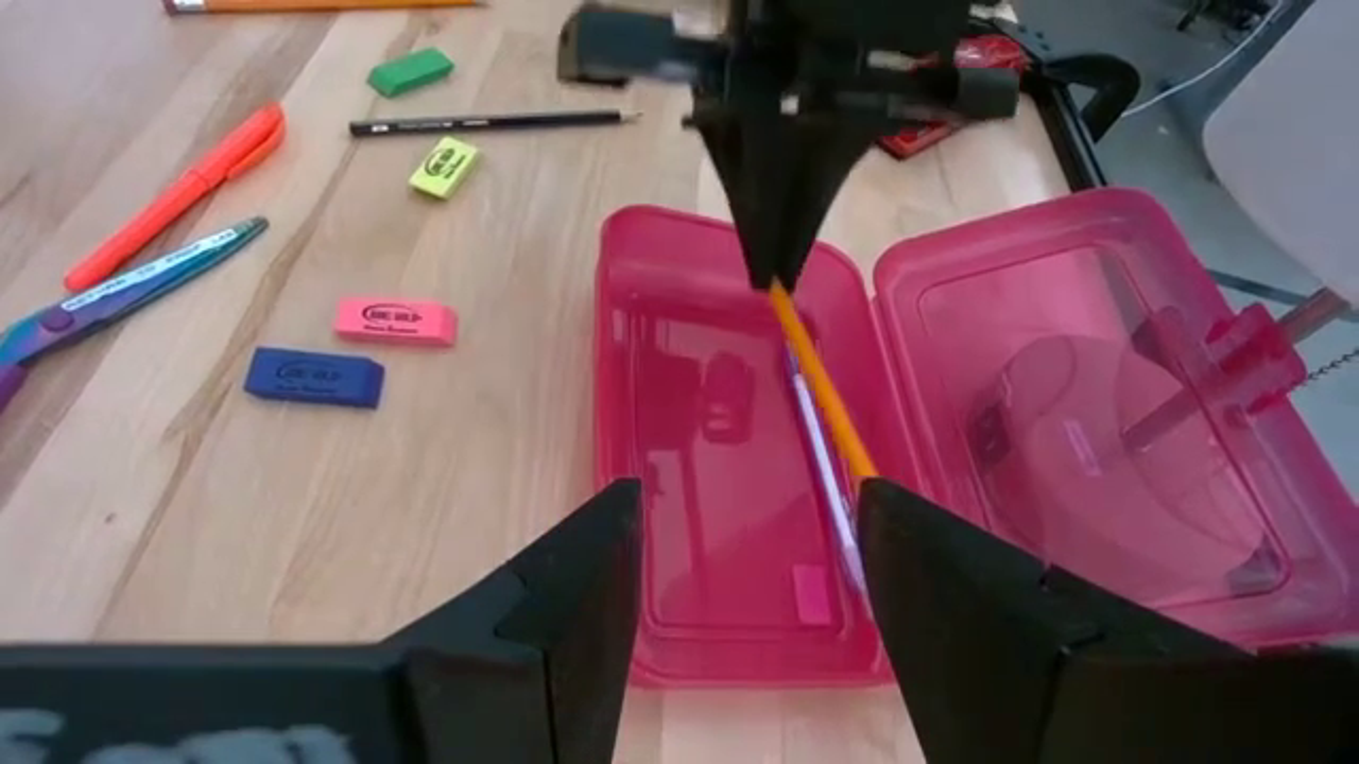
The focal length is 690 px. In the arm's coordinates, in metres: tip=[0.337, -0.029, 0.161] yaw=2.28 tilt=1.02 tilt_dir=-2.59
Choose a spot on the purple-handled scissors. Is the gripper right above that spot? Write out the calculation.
Purple-handled scissors: pixel (88, 310)
Going straight down, the gripper lands at: (595, 718)
Gap right in the image: about -0.216 m
Gap up in the image: about 0.134 m
Image right, in the arm's axes = (cos(yaw), sin(yaw)) = (cos(2.28), sin(2.28)) = (-0.651, 0.759)
Image up, in the arm's axes = (-sin(yaw), cos(yaw)) = (-0.759, -0.651)
Move = gap right * image right + gap up * image up = -0.216 * (-0.651, 0.759) + 0.134 * (-0.759, -0.651) = (0.039, -0.251) m
Goal = tip + move = (0.337, -0.029) + (0.039, -0.251) = (0.376, -0.280) m
Length of the move = sqrt(0.039^2 + (-0.251)^2) = 0.254 m
Lined up (within 0.02 m)? 0.254 >= 0.02, so no
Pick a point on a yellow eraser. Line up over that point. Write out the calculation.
Yellow eraser: pixel (446, 166)
Going straight down, the gripper lands at: (595, 718)
Gap right in the image: about -0.104 m
Gap up in the image: about 0.263 m
Image right, in the arm's axes = (cos(yaw), sin(yaw)) = (cos(2.28), sin(2.28)) = (-0.651, 0.759)
Image up, in the arm's axes = (-sin(yaw), cos(yaw)) = (-0.759, -0.651)
Move = gap right * image right + gap up * image up = -0.104 * (-0.651, 0.759) + 0.263 * (-0.759, -0.651) = (-0.132, -0.250) m
Goal = tip + move = (0.337, -0.029) + (-0.132, -0.250) = (0.205, -0.279) m
Length of the move = sqrt((-0.132)^2 + (-0.250)^2) = 0.283 m
Lined up already (within 0.02 m)? 0.283 >= 0.02, so no
